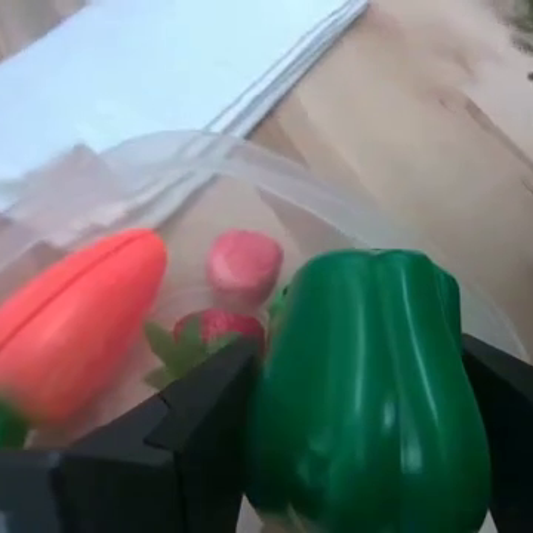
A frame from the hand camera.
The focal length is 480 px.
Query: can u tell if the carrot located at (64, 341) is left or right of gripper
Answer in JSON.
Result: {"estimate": "left"}
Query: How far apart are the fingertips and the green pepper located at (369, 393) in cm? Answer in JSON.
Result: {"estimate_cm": 3}
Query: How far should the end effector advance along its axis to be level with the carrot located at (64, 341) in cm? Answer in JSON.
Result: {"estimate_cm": 3}
